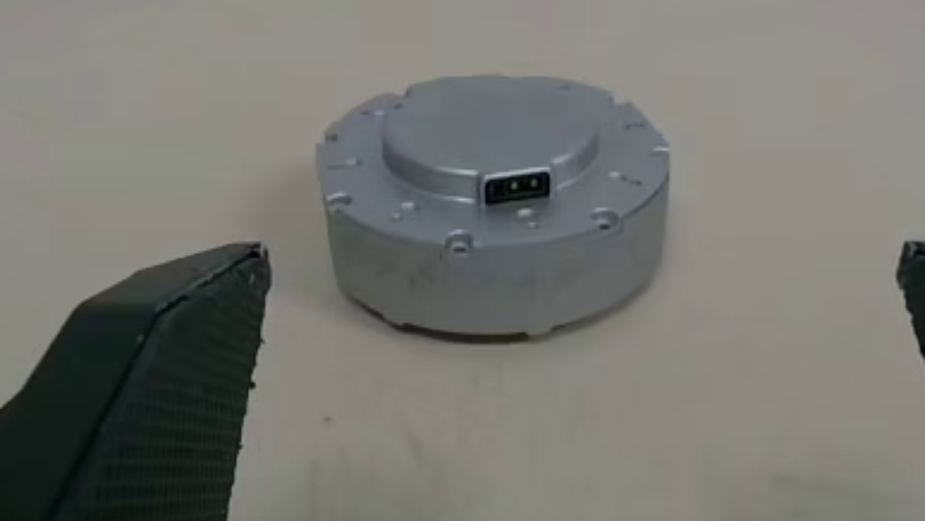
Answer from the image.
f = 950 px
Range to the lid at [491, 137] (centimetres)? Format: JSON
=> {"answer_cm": 22.0}
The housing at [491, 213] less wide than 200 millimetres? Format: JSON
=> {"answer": true}
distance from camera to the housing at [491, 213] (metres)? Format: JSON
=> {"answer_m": 0.207}
